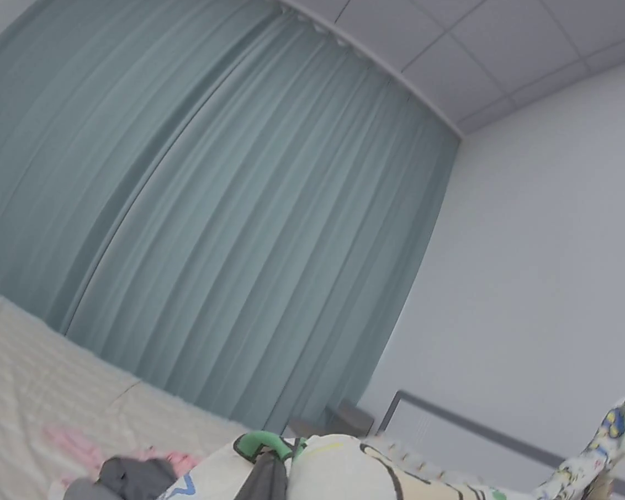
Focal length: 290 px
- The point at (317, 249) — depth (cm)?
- The depth of the point at (317, 249) is 165.1 cm.
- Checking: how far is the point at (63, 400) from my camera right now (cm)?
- In this image, the depth of the point at (63, 400) is roughly 51.5 cm.
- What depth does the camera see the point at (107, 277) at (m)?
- From where the picture was taken, the point at (107, 277) is about 1.191 m away.
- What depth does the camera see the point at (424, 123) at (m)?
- From the lens, the point at (424, 123) is about 2.146 m away.
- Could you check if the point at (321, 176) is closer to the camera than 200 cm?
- Yes
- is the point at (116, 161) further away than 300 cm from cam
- No
